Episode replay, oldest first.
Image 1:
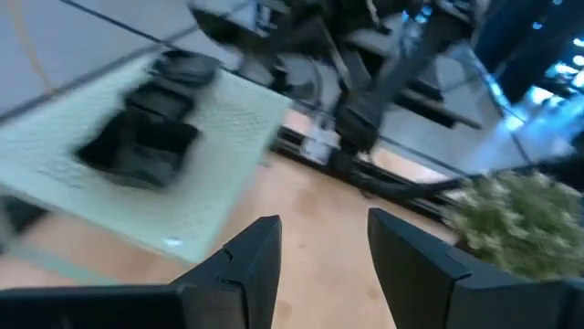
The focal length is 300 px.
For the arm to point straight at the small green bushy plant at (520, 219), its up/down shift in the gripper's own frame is 14.1 centimeters down.
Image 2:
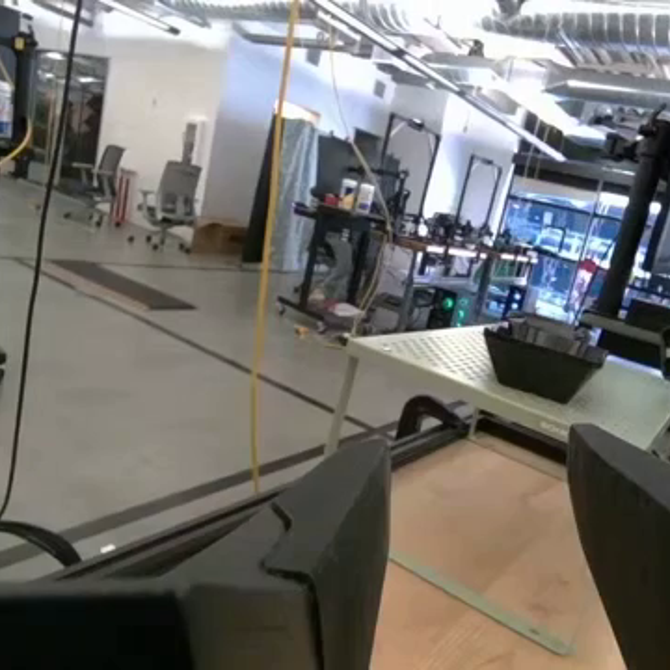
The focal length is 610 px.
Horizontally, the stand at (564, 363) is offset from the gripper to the right.
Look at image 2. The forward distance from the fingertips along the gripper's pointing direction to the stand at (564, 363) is 30.0 centimeters.
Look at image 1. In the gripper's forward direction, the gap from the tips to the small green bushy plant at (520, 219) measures 24.4 centimeters.
